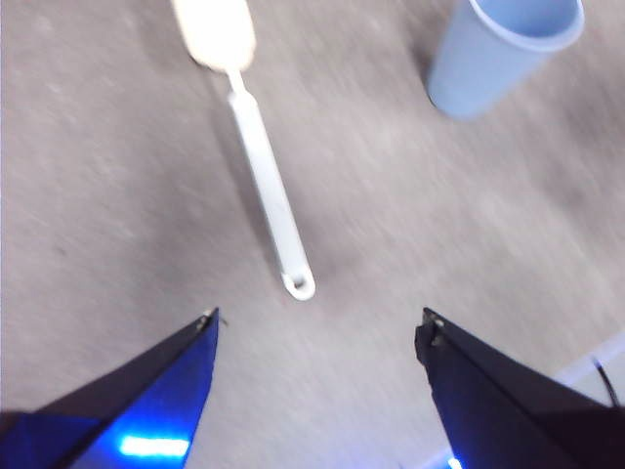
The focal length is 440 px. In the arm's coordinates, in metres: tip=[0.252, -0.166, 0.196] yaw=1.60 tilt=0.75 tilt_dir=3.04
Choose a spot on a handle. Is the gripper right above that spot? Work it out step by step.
Handle: at (298, 280)
Going straight down, the gripper lands at: (288, 375)
Error right in the picture ≈ 0.006 m
Error up in the picture ≈ 0.064 m
Picture right, in the arm's axes = (cos(yaw), sin(yaw)) = (cos(1.60), sin(1.60)) = (-0.029, 1.000)
Picture up, in the arm's axes = (-sin(yaw), cos(yaw)) = (-1.000, -0.029)
Move = error right × picture right + error up × picture up = 0.006 × (-0.029, 1.000) + 0.064 × (-1.000, -0.029) = (-0.064, 0.004) m
Target = tip + move = (0.252, -0.166) + (-0.064, 0.004) = (0.188, -0.162) m
Distance to move = √((-0.064)² + 0.004²) = 0.064 m
Lined up (within 0.02 m)? 0.064 ≥ 0.02, so no
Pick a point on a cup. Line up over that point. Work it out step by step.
Cup: at (498, 39)
Going straight down, the gripper lands at: (288, 375)
Error right in the picture ≈ 0.131 m
Error up in the picture ≈ 0.206 m
Picture right, in the arm's axes = (cos(yaw), sin(yaw)) = (cos(1.60), sin(1.60)) = (-0.029, 1.000)
Picture up, in the arm's axes = (-sin(yaw), cos(yaw)) = (-1.000, -0.029)
Move = error right × picture right + error up × picture up = 0.131 × (-0.029, 1.000) + 0.206 × (-1.000, -0.029) = (-0.210, 0.125) m
Target = tip + move = (0.252, -0.166) + (-0.210, 0.125) = (0.042, -0.041) m
Distance to move = √((-0.210)² + 0.125²) = 0.244 m
Lined up before moving (within 0.02 m)? 0.244 ≥ 0.02, so no
